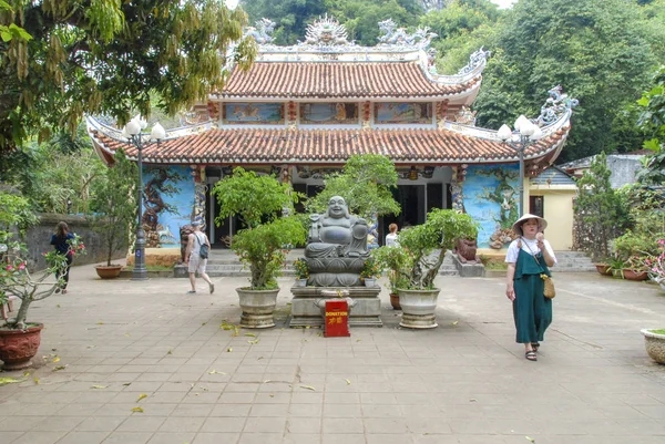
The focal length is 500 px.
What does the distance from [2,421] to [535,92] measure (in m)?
26.5

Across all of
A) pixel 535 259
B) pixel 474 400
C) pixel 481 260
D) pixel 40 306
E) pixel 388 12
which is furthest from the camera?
pixel 388 12

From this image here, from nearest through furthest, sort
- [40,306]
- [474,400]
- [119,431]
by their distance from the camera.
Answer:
[119,431] < [474,400] < [40,306]

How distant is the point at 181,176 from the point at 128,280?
413 cm

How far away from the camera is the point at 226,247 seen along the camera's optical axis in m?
17.3

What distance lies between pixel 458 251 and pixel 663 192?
18.7ft

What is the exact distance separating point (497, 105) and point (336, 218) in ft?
69.2

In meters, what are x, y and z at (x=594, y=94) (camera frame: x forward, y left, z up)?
(24.22, -12.82, 6.23)

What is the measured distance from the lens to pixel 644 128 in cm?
826

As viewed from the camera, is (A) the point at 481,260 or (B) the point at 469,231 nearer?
(B) the point at 469,231

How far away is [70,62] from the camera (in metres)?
5.28

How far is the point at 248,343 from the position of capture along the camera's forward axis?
5.93m

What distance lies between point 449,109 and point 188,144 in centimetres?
913

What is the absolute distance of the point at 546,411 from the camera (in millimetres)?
3701

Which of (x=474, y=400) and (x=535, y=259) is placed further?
(x=535, y=259)

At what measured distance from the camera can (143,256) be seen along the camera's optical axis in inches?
524

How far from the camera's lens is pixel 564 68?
958 inches

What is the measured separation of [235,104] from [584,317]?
13080mm

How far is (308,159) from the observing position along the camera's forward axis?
15000 mm

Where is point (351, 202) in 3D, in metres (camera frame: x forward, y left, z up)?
(10.77, -0.42, 0.43)

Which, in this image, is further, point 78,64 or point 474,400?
point 78,64

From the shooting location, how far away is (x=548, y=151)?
14805mm

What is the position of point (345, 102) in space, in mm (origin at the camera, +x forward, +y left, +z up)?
(17031, -438, 4117)
